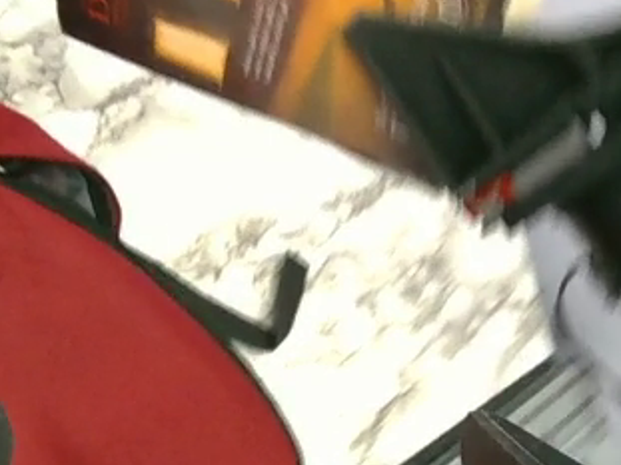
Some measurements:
The spot at pixel (522, 414) closer than 1300 millimetres to the lens?
[A] No
[B] Yes
=> B
Quick one: depth of the spot at pixel (344, 412)?
[A] 559 millimetres
[B] 1018 millimetres
=> A
Which has the lower depth value, the spot at pixel (504, 376) or the spot at pixel (96, 80)?
[A] the spot at pixel (96, 80)
[B] the spot at pixel (504, 376)
=> A
What is the true 3D distance from the spot at pixel (344, 412) to the spot at pixel (378, 328)?
[A] 111 millimetres
[B] 74 millimetres
[C] 166 millimetres
[D] 248 millimetres
=> B
I'd like the distance from the camera to the spot at pixel (378, 328).
[A] 2478 millimetres
[B] 1543 millimetres
[C] 598 millimetres
[D] 961 millimetres
=> C
